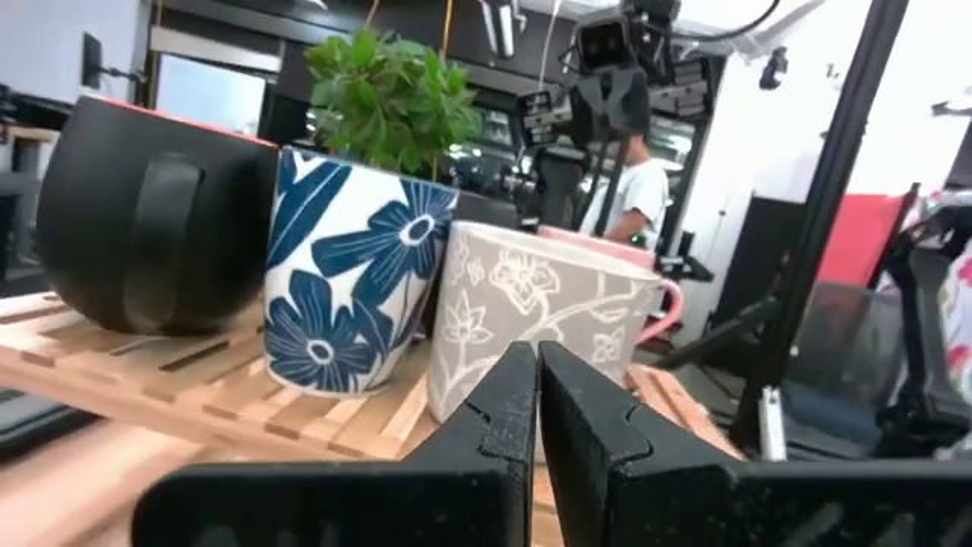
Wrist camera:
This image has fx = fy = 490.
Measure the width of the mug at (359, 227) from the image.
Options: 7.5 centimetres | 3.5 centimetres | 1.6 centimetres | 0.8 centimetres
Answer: 7.5 centimetres
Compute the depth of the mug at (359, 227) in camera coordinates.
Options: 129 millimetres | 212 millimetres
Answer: 212 millimetres
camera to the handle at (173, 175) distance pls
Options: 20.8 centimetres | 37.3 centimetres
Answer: 20.8 centimetres
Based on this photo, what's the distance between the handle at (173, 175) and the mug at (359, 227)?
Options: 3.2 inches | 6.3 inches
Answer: 3.2 inches
